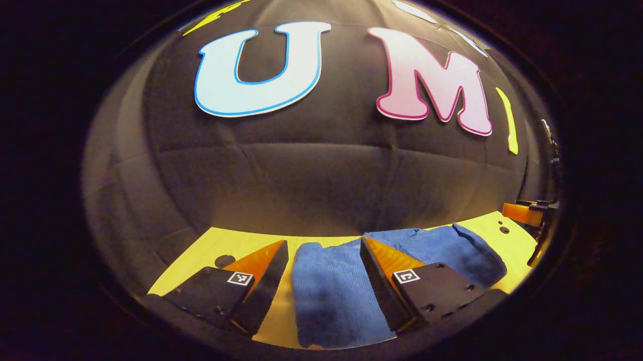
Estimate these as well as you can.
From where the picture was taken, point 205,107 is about 234 mm away.
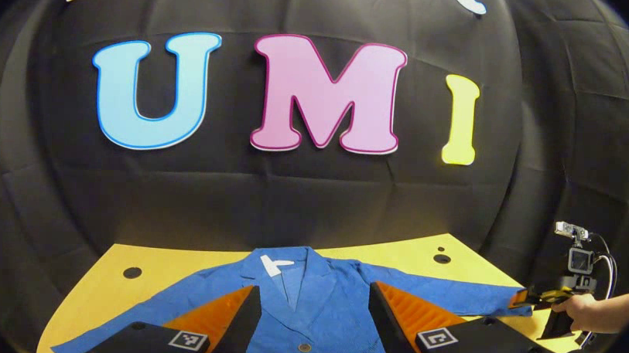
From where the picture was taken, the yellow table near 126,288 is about 392 mm away.
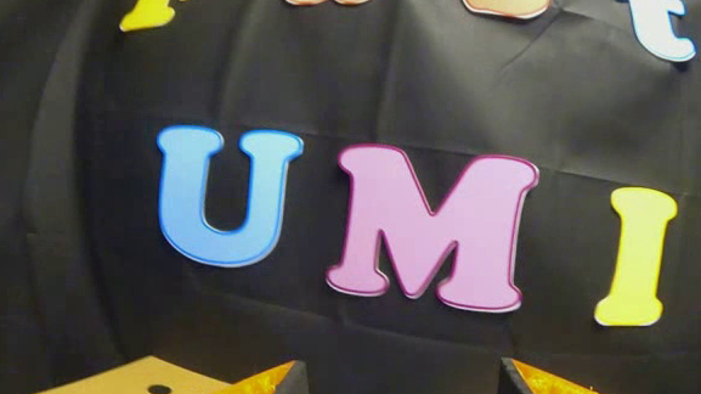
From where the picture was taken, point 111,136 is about 906 mm away.
